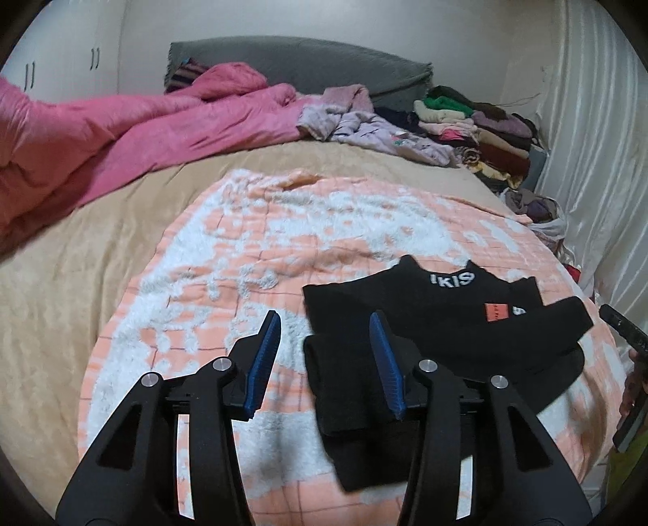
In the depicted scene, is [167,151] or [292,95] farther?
[292,95]

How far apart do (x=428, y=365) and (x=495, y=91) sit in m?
2.800

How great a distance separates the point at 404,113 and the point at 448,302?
5.953 feet

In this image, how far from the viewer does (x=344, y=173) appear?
62.2cm

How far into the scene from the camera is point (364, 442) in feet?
0.498

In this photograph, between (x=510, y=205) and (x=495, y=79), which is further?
(x=495, y=79)

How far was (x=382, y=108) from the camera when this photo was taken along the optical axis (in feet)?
5.280

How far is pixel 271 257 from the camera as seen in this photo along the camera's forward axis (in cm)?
30.5

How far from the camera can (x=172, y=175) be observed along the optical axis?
519mm

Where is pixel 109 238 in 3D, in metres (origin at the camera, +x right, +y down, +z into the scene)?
(-0.362, -0.033, 0.304)

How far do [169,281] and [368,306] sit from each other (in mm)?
229

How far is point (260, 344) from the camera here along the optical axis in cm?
8.8

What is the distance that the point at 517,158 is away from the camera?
1.316m

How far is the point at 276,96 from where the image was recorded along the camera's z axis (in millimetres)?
1079

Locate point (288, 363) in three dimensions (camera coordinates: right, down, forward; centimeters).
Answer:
(-3.3, 9.7, 21.5)

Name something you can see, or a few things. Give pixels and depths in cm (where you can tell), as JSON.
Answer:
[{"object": "pink duvet", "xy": [141, 133], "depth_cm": 51.2}, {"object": "black garment", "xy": [437, 335]}, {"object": "peach-and-white blanket", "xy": [243, 251], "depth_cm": 32.7}]

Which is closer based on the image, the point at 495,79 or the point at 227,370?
the point at 227,370

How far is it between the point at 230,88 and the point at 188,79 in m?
0.468
